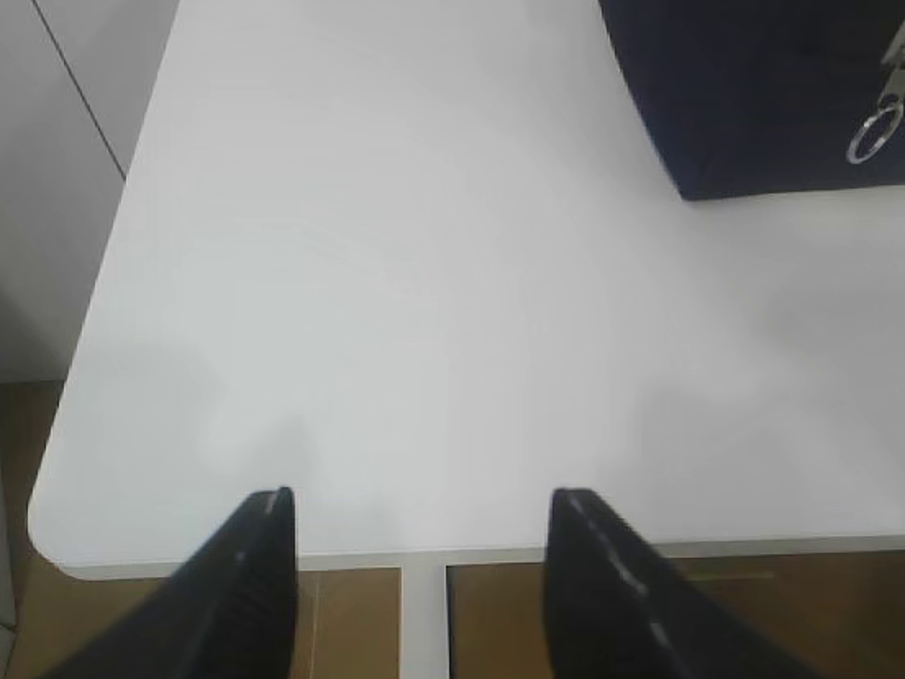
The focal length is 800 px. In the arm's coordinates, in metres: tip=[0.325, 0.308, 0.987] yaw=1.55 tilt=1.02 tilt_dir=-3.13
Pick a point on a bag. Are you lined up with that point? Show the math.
Bag: at (776, 77)
Where the gripper would land if it went straight down: below the picture
Error right in the picture ≈ 0.138 m
Error up in the picture ≈ 0.234 m
Picture right, in the arm's axes = (cos(yaw), sin(yaw)) = (cos(1.55), sin(1.55)) = (0.021, 1.000)
Picture up, in the arm's axes = (-sin(yaw), cos(yaw)) = (-1.000, 0.021)
Move = error right * picture right + error up * picture up = 0.138 * (0.021, 1.000) + 0.234 * (-1.000, 0.021) = (-0.231, 0.143) m
Goal = tip + move = (0.325, 0.308) + (-0.231, 0.143) = (0.094, 0.451) m
Length of the move = sqrt((-0.231)^2 + 0.143^2) = 0.272 m
Lined up (within 0.02 m)? 0.272 >= 0.02, so no
